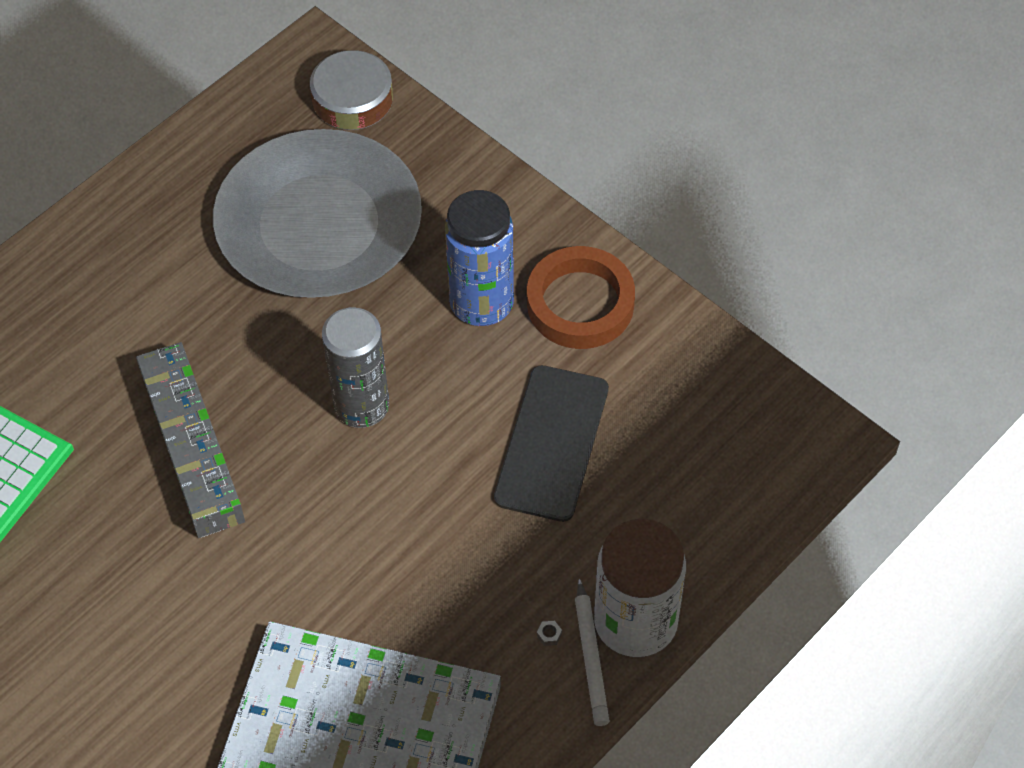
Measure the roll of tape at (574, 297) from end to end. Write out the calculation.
Physical span ≈ 10.4 cm
Opposite edges: (527, 297), (634, 297)
Span in pixels = 634 - 527 = 107 px
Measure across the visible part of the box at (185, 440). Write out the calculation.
Physical span ≈ 4.4 cm
Opposite edges: (167, 447), (213, 431)
Span in pixels = √((213 - 167)² + (447 - 431)²) = 49 px
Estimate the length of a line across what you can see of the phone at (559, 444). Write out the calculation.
Physical span ≈ 7.6 cm
Opposite edges: (513, 432), (590, 453)
Span in pixels = √((590 - 513)² + (453 - 432)²) = 80 px
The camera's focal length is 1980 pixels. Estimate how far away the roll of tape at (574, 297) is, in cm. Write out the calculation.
Distance from the camera = focal length · physical span / span in pixels = 1980 · 10.4 / 107 = 192.4 cm
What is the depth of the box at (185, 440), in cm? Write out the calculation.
Distance from the camera = focal length · physical span / span in pixels = 1980 · 4.4 / 49 = 177.8 cm
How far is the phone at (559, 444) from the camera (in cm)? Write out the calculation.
Distance from the camera = focal length · physical span / span in pixels = 1980 · 7.6 / 80 = 188.1 cm
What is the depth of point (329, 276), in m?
1.967
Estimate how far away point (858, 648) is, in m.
1.173
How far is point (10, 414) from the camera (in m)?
1.880
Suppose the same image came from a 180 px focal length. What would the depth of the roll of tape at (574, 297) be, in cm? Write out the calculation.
Distance from the camera = focal length · physical span / span in pixels = 180 · 10.4 / 107 = 17.5 cm
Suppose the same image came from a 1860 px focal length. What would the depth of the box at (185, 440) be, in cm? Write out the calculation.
Distance from the camera = focal length · physical span / span in pixels = 1860 · 4.4 / 49 = 167.0 cm
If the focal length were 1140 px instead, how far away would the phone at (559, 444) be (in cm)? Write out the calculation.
Distance from the camera = focal length · physical span / span in pixels = 1140 · 7.6 / 80 = 108.3 cm
